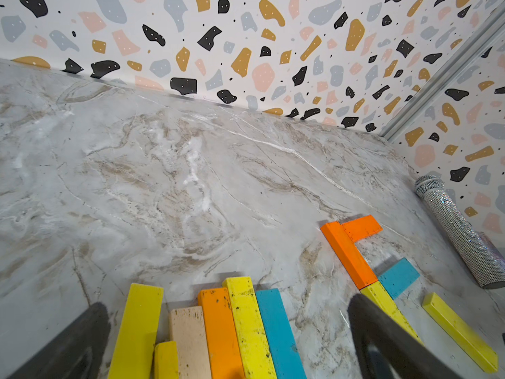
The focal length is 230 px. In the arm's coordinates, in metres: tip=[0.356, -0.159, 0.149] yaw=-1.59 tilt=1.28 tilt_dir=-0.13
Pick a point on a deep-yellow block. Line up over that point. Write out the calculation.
Deep-yellow block: pixel (131, 365)
Where the gripper would land: (169, 364)
Gap right in the picture ≈ -0.026 m
Gap up in the picture ≈ 0.001 m
Picture right, in the arm's axes = (cos(yaw), sin(yaw)) = (cos(-1.59), sin(-1.59)) = (-0.019, -1.000)
Picture up, in the arm's axes = (-sin(yaw), cos(yaw)) = (1.000, -0.019)
Move = gap right × picture right + gap up × picture up = -0.026 × (-0.019, -1.000) + 0.001 × (1.000, -0.019) = (0.001, 0.026) m
Target = tip + move = (0.356, -0.159) + (0.001, 0.026) = (0.357, -0.133) m
Distance to move = √(0.001² + 0.026²) = 0.026 m
Already lined up (within 0.02 m)? 0.026 ≥ 0.02, so no
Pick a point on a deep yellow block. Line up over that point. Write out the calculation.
Deep yellow block: pixel (375, 292)
Where the gripper would land: (169, 364)
Gap right in the picture ≈ 0.256 m
Gap up in the picture ≈ 0.084 m
Picture right, in the arm's axes = (cos(yaw), sin(yaw)) = (cos(-1.59), sin(-1.59)) = (-0.019, -1.000)
Picture up, in the arm's axes = (-sin(yaw), cos(yaw)) = (1.000, -0.019)
Move = gap right × picture right + gap up × picture up = 0.256 × (-0.019, -1.000) + 0.084 × (1.000, -0.019) = (0.079, -0.258) m
Target = tip + move = (0.356, -0.159) + (0.079, -0.258) = (0.435, -0.417) m
Distance to move = √(0.079² + (-0.258)²) = 0.270 m
Already lined up (within 0.02 m)? 0.270 ≥ 0.02, so no
